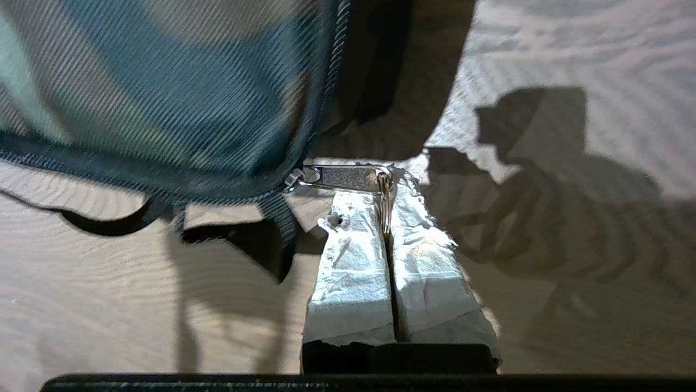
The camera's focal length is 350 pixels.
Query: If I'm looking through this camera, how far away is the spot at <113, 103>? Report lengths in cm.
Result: around 11 centimeters
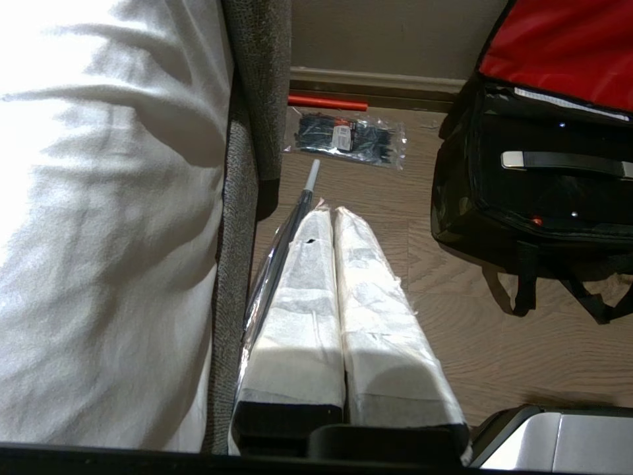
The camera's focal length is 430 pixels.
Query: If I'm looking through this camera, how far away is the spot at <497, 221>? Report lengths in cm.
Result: around 62 centimeters
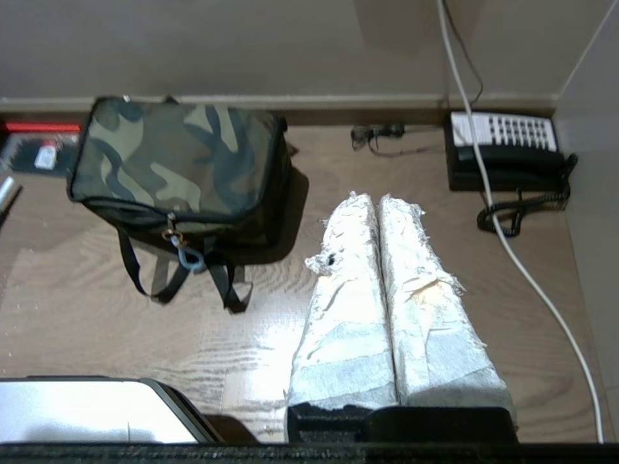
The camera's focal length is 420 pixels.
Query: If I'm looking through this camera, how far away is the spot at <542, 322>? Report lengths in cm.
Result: around 66 centimeters
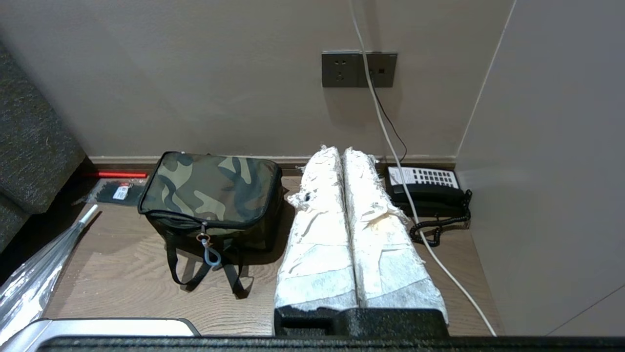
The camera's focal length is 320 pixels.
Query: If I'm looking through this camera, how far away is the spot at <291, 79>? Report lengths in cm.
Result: around 78 centimeters
